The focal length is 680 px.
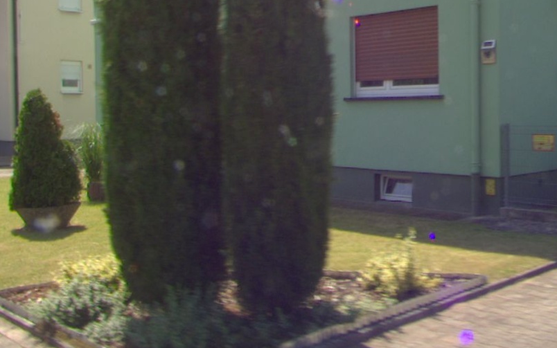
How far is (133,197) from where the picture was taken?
14.5 ft

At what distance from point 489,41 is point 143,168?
5807mm

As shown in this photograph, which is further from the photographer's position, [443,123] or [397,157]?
[397,157]

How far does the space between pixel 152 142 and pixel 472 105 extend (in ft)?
18.6

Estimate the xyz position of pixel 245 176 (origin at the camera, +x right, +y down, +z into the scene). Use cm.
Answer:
(-19, 1, 419)

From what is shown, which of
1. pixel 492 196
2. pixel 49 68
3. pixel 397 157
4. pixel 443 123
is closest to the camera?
pixel 492 196

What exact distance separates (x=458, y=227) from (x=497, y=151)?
1.15 meters

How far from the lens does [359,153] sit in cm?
1067

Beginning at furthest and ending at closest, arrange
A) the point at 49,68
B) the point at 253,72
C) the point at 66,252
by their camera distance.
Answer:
1. the point at 49,68
2. the point at 66,252
3. the point at 253,72

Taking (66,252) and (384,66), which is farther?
(384,66)

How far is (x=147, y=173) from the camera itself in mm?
4365

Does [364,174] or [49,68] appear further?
[49,68]

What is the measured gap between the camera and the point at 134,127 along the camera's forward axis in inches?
172

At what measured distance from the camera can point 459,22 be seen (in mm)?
8993

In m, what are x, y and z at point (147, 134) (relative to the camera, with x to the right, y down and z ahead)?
(-0.79, -0.24, 4.35)

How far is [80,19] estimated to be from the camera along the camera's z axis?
24.5 metres

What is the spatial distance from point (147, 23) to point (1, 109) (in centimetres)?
2143

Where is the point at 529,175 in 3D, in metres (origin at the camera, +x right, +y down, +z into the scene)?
(3.47, 0.03, 9.07)

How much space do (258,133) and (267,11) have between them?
0.71 m

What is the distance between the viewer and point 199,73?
4491mm

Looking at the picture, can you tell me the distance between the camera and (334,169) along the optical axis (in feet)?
14.6

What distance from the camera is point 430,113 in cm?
951

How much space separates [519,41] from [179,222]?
617 centimetres
